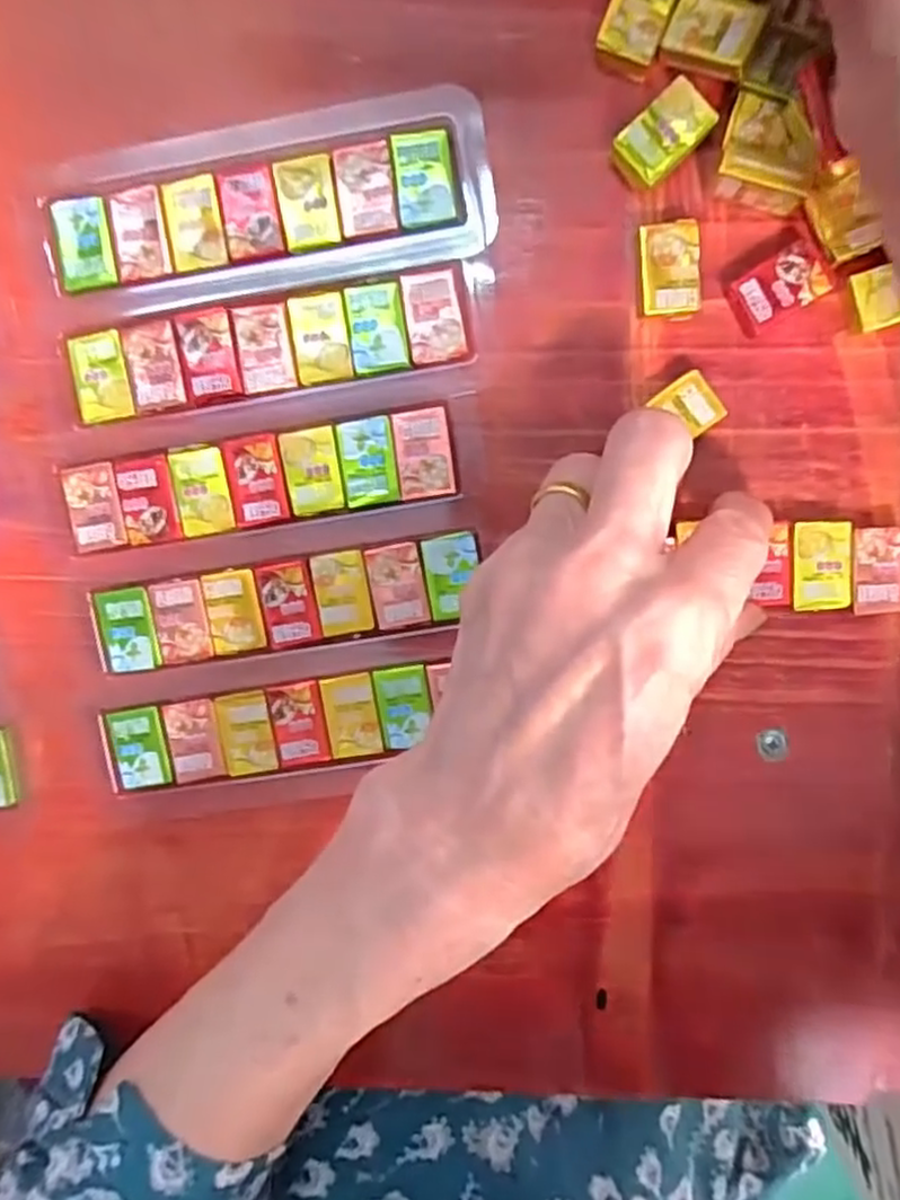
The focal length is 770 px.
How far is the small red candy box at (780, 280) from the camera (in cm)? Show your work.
Edges: (731, 309), (823, 259)
True size ≈ 3.0 cm
Size in pixels = √((823 − 731)² + (309 − 259)²) = 105 px
Depth = focal length × true size / size in pixels = 770 × 3.0 / 105 = 22.0 cm
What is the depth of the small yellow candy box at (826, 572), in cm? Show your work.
Edges: (821, 521), (821, 612)
True size ≈ 2.7 cm
Size in pixels = 612 − 521 = 91 px
Depth = focal length × true size / size in pixels = 770 × 2.7 / 91 = 22.8 cm
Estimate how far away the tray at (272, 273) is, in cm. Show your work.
Edges: (43, 193), (483, 114)
True size ≈ 13.1 cm
Size in pixels = √((483 − 43)² + (193 − 114)²) = 447 px
Depth = focal length × true size / size in pixels = 770 × 13.1 / 447 = 22.6 cm
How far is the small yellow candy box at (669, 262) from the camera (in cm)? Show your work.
Edges: (668, 221), (672, 318)
True size ≈ 2.8 cm
Size in pixels = √((672 − 668)² + (318 − 221)²) = 97 px
Depth = focal length × true size / size in pixels = 770 × 2.8 / 97 = 22.2 cm
